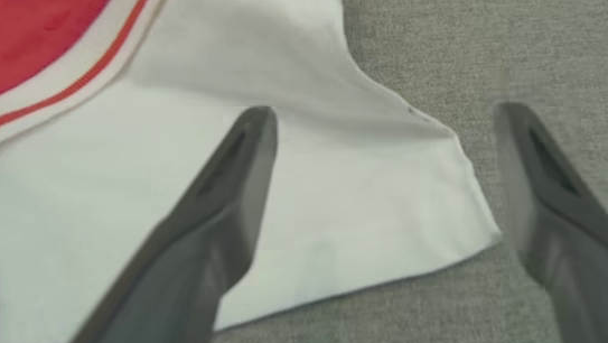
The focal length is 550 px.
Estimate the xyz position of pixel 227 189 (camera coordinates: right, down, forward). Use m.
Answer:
(-0.012, 0.003, 0.090)

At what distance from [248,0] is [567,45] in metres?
0.105

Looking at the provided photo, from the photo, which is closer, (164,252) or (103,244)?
(164,252)

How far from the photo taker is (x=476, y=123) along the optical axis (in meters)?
0.158

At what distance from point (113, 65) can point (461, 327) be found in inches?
4.78

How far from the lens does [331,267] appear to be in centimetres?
14.2

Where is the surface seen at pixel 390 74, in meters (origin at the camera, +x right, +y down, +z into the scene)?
(0.027, -0.030, 0.169)

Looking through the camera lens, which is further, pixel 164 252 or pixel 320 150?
pixel 320 150

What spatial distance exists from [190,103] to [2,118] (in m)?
0.051

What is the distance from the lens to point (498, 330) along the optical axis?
13.2cm

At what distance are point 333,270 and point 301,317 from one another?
0.013 meters

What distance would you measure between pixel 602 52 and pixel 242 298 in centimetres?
13.3

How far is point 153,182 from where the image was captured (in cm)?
15.6

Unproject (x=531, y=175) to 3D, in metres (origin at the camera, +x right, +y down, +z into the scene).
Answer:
(0.036, 0.001, 0.086)

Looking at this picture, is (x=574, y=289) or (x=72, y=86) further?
(x=72, y=86)

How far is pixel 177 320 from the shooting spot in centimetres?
7.5

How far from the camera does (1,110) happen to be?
0.162 m

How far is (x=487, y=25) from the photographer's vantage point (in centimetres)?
17.6

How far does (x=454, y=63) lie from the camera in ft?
0.555

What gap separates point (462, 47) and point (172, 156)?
3.77 inches

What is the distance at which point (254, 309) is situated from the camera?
0.459 ft
